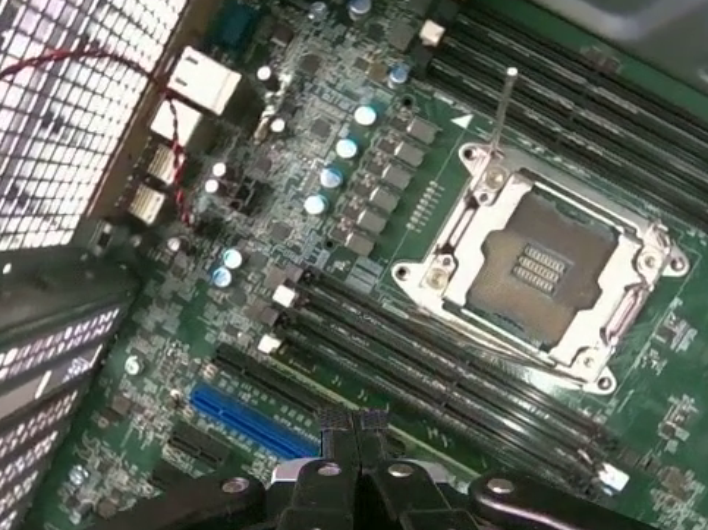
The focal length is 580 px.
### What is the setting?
The camera is looking into an open computer case with a green circuit board.

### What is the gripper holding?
Nothing

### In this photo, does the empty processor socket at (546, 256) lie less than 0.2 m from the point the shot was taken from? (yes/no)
no

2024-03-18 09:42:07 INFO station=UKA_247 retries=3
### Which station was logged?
UKA_247

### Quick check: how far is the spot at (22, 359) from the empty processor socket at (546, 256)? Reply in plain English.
I'd say 0.193 m.

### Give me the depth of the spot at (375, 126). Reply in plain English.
Roughly 0.235 m from the viewpoint.

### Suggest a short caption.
Gripper above a computer motherboard

